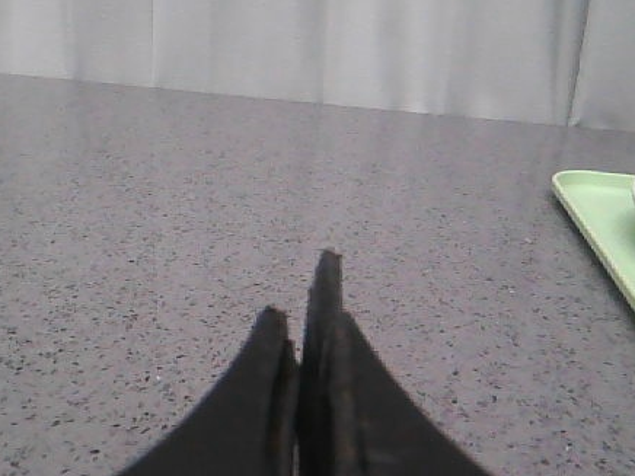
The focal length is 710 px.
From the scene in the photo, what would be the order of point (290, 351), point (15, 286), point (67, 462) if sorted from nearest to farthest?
point (290, 351) → point (67, 462) → point (15, 286)

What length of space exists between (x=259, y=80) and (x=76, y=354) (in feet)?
1.675

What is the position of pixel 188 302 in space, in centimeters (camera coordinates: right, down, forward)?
(-6.1, 3.0, 34.0)

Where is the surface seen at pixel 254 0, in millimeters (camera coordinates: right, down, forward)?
(-65, -243, 719)

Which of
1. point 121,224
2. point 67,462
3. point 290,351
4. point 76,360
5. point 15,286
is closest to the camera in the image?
point 290,351

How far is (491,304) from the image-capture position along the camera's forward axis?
362 mm

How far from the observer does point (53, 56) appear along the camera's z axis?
0.758 metres

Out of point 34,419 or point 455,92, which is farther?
point 455,92

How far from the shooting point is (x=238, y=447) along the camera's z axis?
3.03 inches

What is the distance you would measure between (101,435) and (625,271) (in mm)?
296

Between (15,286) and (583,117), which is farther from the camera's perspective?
(583,117)

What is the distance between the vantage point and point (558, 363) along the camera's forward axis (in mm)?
317

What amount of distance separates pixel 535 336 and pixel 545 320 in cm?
1.9

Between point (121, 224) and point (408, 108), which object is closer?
point (121, 224)

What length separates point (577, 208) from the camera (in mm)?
502

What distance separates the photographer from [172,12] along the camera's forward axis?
729mm

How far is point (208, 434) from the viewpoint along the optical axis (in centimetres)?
8.1

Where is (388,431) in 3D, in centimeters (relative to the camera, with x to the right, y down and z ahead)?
(0.8, 2.2, 8.2)

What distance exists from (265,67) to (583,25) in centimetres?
32.5

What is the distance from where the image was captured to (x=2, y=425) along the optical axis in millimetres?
251

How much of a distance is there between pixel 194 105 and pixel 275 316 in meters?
0.616

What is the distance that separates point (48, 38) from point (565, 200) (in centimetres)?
55.6

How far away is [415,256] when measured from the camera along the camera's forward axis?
0.405m
